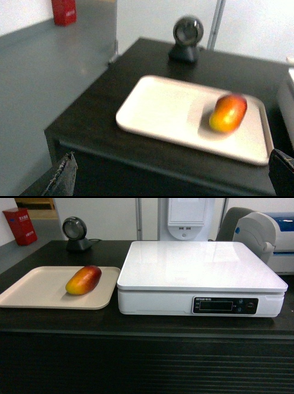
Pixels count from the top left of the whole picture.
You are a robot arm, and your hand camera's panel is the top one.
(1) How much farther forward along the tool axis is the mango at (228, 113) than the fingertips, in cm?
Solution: I'd say 30.4 centimetres.
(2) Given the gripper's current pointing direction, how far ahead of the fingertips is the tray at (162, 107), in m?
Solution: Estimated 0.381 metres.
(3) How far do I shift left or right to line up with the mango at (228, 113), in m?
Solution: 0.141 metres to the right.
